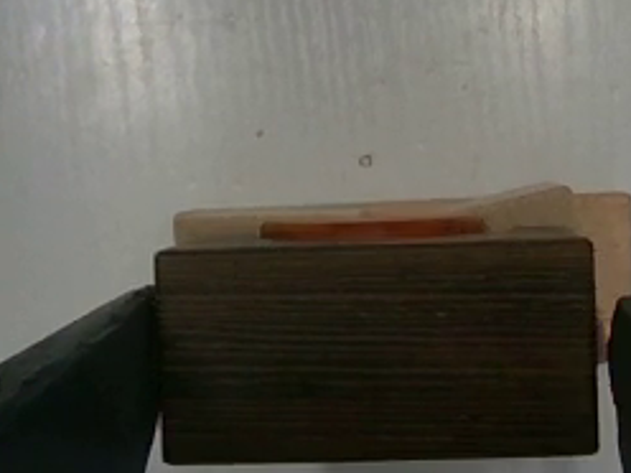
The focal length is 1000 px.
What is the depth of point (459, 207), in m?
0.201
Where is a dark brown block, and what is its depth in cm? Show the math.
Pixel: (403, 349)
Edges: (163, 356), (593, 343)
Size in pixels = sqrt((593 - 163)^2 + (356 - 343)^2) = 430 px
Physical size ≈ 5.8 cm
Distance from the camera = focal length * physical size / size in pixels = 1000 * 5.8 / 430 = 13.5 cm
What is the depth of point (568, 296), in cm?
13.4
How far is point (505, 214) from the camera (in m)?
0.200
